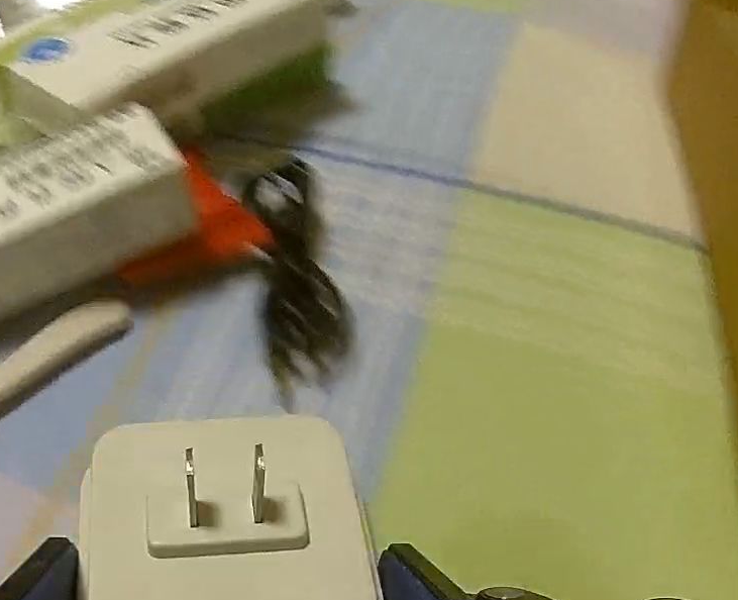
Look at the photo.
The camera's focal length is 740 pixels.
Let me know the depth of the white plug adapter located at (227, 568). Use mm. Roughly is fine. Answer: ~119 mm.
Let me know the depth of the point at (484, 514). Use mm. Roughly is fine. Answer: ~187 mm.
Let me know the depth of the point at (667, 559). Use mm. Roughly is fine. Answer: ~182 mm.
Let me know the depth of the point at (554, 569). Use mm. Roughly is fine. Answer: ~177 mm.
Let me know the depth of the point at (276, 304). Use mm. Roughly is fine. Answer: ~224 mm.
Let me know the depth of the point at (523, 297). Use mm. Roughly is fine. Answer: ~247 mm.
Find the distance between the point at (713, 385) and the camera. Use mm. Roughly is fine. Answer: ~229 mm.
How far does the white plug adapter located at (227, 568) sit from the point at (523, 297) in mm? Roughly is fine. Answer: ~155 mm.
